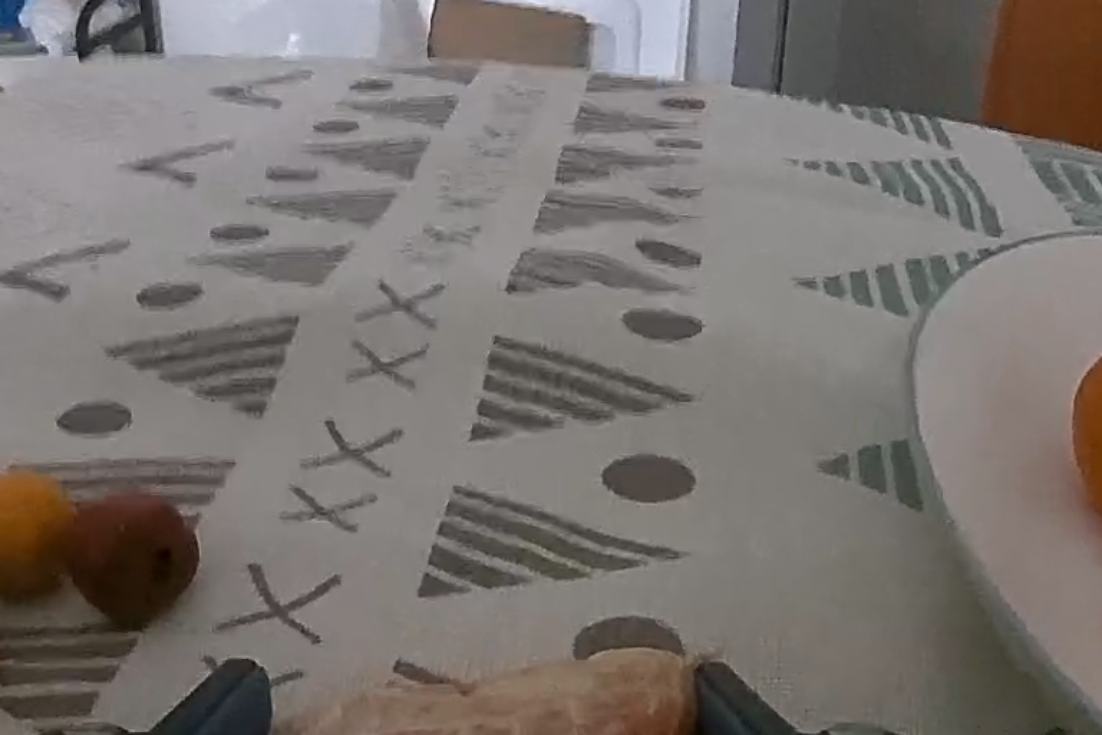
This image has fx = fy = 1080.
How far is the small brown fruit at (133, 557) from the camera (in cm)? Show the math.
Physical span ≈ 2.3 cm
Edges: (91, 504), (171, 604)
Span in pixels = √((171 - 91)² + (604 - 504)²) = 128 px
Depth = focal length · physical span / span in pixels = 1080 · 2.3 / 128 = 19.4 cm
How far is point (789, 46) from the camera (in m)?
1.508
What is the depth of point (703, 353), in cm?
25.2
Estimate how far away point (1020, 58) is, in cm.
52.9
